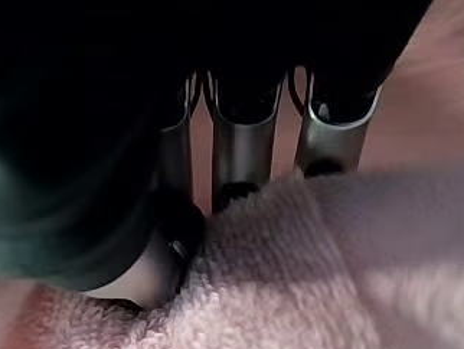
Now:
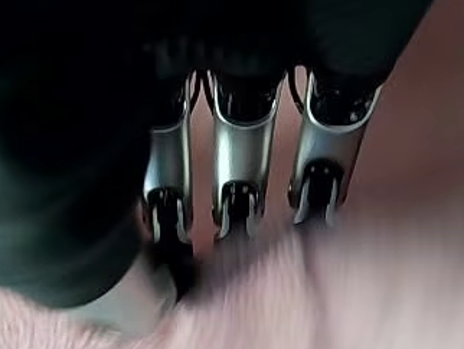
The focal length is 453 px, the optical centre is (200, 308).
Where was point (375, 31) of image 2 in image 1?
on the gripper
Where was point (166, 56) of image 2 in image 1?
on the gripper
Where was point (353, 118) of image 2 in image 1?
on the gripper
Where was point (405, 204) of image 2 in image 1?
moved
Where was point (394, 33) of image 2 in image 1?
on the gripper
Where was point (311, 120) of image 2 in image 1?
on the gripper
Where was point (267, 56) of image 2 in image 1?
on the gripper
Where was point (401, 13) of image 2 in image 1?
on the gripper
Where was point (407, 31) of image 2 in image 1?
on the gripper
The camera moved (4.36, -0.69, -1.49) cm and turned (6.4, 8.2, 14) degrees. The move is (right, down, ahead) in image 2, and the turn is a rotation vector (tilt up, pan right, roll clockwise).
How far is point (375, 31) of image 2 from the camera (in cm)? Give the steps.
In image 1: it moves with the camera, so can't triangulate
Estimated depth ≈ 9.3 cm
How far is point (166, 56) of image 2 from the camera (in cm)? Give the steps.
In image 1: it moves with the camera, so can't triangulate
Estimated depth ≈ 8.0 cm
